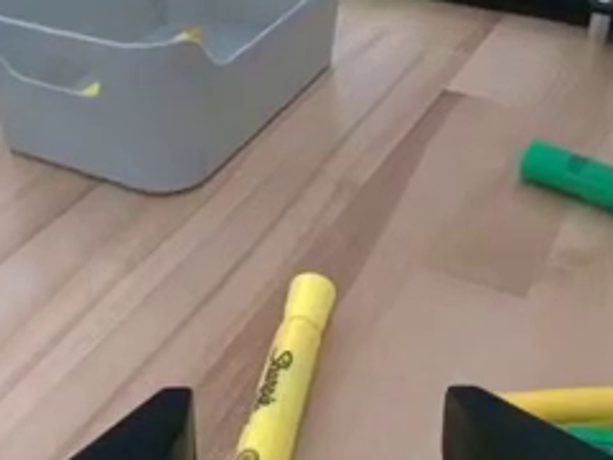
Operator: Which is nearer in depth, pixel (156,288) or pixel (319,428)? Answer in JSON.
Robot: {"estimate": "pixel (319,428)"}
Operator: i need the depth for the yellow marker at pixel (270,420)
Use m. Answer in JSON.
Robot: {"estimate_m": 0.269}
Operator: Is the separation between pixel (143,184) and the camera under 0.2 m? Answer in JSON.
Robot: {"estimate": false}
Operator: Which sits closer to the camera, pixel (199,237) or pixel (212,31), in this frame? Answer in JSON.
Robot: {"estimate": "pixel (199,237)"}
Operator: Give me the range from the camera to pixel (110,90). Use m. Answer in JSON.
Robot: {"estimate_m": 0.367}
